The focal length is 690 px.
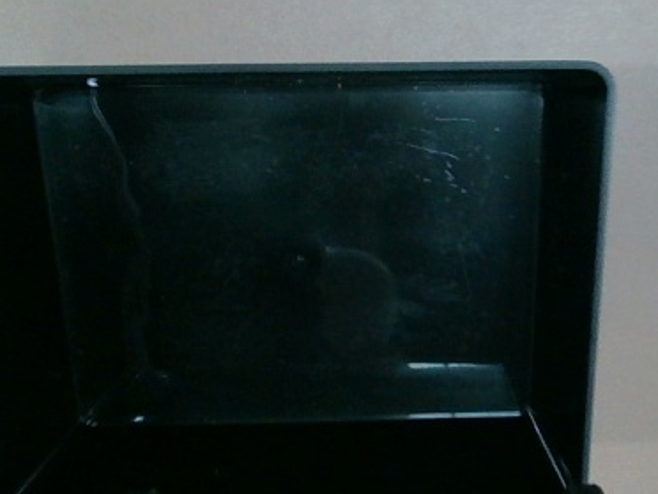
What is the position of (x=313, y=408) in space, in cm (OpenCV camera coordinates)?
(-0.9, 10.8, 46.3)

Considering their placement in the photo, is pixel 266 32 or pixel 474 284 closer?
pixel 266 32

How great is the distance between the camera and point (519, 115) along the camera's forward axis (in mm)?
403

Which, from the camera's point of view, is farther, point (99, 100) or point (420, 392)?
point (420, 392)

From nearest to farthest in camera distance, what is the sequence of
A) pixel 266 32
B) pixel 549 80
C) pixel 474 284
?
pixel 549 80 → pixel 266 32 → pixel 474 284

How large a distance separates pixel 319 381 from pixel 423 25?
235 mm

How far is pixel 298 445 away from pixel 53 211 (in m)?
0.210

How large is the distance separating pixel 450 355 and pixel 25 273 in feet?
0.858

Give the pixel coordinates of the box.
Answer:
(301, 282)

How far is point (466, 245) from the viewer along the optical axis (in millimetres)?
426

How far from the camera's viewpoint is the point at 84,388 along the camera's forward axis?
1.546ft

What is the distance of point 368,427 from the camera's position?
0.456 m

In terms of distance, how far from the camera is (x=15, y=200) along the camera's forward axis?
1.334ft

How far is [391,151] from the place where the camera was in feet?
1.360

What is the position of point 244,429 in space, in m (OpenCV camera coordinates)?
(-0.055, 0.122, 0.465)

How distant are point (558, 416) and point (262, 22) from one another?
0.290 m

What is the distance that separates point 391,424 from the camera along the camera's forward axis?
456mm

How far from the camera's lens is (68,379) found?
0.462 metres
